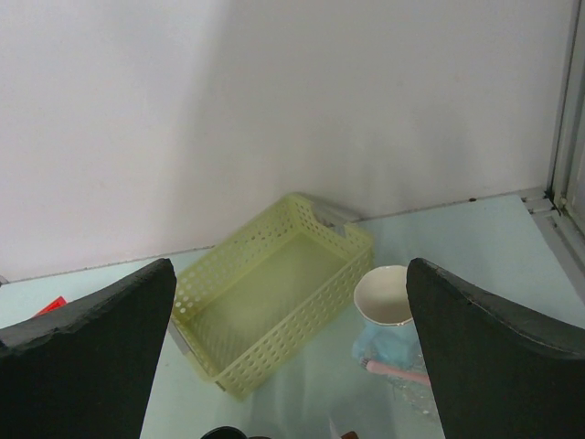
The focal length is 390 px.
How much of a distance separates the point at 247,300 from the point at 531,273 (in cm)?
41.8

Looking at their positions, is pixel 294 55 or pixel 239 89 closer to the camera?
pixel 294 55

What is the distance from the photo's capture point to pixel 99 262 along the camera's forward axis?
2.797ft

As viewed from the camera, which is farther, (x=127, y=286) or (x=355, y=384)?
(x=355, y=384)

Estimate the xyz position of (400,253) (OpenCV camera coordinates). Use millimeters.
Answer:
(172, 55, 627)

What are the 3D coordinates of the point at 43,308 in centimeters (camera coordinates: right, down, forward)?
(-50.8, 18.2, 79.1)

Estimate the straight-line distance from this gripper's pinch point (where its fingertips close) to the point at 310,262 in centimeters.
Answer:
51.9

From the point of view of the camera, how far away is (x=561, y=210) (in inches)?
24.97

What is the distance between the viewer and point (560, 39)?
51.6cm

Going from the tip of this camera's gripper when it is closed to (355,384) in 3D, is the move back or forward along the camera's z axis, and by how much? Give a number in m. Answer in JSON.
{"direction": "forward", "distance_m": 0.339}

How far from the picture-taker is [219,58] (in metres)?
0.559

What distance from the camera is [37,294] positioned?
83.6 cm

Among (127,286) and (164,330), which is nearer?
(127,286)

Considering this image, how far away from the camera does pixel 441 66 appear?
1.796ft

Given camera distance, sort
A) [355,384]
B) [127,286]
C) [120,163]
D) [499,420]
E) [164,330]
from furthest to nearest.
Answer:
[120,163] > [355,384] > [164,330] > [127,286] > [499,420]

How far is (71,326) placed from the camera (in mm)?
83

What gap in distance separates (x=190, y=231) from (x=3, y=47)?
0.411 meters

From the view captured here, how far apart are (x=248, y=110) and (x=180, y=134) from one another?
0.123 meters

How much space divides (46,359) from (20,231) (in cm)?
90.3

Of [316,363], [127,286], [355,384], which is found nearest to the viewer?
[127,286]

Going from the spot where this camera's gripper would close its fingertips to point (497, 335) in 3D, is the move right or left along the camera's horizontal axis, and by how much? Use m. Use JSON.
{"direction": "right", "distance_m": 0.046}

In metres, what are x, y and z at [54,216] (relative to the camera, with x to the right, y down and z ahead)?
(-0.475, -0.006, 0.774)

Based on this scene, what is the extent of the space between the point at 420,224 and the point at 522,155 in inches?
7.53

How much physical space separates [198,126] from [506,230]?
19.94 inches

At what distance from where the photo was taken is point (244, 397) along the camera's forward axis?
515mm

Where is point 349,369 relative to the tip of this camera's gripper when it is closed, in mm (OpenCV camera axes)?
(75, 175, 357)

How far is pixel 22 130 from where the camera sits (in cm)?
65.3
